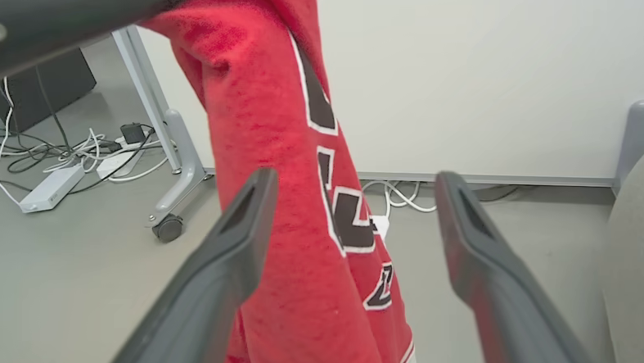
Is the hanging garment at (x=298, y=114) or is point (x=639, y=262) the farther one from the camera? point (x=639, y=262)
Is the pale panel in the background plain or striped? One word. Plain
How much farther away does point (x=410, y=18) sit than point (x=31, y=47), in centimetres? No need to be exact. 54 centimeters
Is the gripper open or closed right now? The gripper is open.
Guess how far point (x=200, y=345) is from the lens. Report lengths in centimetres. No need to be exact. 7 centimeters
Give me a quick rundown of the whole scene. A piece of fabric with lettering hangs in front of the wrist camera, with gripper fingers on either side of the view. Behind it are a grey floor, a pale panel and a metal stand leg on a caster. White and black cables and power strips lie on the floor to the left, with more cable near the base of the panel.
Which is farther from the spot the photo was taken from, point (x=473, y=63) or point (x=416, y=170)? point (x=416, y=170)
